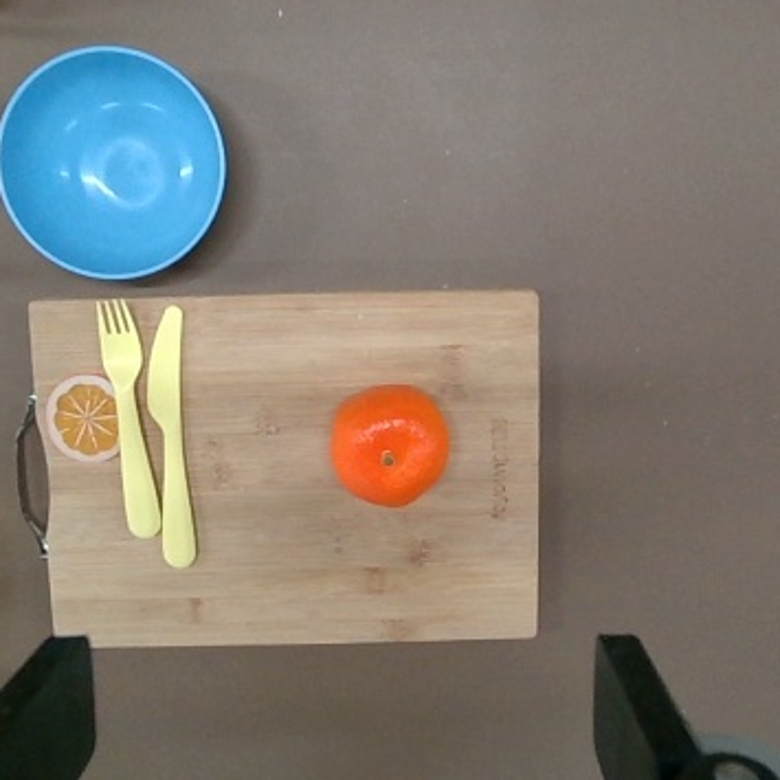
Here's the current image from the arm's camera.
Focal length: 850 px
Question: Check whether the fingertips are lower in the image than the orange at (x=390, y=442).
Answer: yes

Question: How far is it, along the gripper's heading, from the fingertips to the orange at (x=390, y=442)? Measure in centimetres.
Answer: 33.3 centimetres

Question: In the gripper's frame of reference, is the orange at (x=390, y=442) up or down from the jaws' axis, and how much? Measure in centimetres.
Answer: 3.2 centimetres down

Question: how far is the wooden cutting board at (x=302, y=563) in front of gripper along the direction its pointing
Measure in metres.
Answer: 0.396 metres

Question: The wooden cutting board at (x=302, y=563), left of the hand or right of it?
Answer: left

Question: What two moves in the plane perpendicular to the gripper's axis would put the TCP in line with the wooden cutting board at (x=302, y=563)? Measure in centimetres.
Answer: 5.6 centimetres to the left / 12.8 centimetres down

